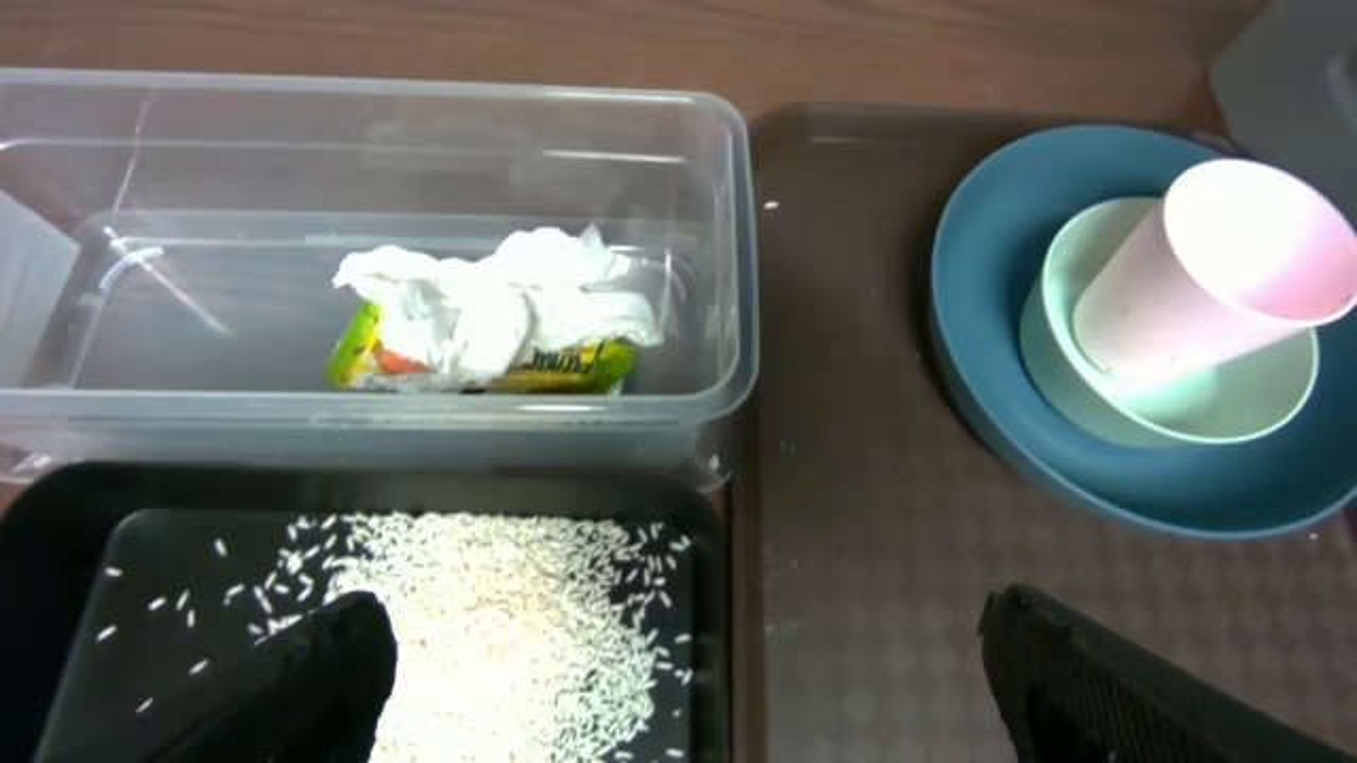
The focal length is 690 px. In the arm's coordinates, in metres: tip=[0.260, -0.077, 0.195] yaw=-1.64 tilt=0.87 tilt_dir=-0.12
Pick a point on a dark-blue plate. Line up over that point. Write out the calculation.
Dark-blue plate: at (1264, 486)
Where the gripper would land: (646, 664)
Error right in the picture ≈ 0.262 m
Error up in the picture ≈ 0.072 m
Picture right, in the arm's axes = (cos(yaw), sin(yaw)) = (cos(-1.64), sin(-1.64)) = (-0.069, -0.998)
Picture up, in the arm's axes = (-sin(yaw), cos(yaw)) = (0.998, -0.069)
Move = error right × picture right + error up × picture up = 0.262 × (-0.069, -0.998) + 0.072 × (0.998, -0.069) = (0.054, -0.266) m
Goal = tip + move = (0.260, -0.077) + (0.054, -0.266) = (0.314, -0.343) m
Distance to move = √(0.054² + (-0.266)²) = 0.271 m
Lined up to begin with (within 0.02 m)? 0.271 ≥ 0.02, so no
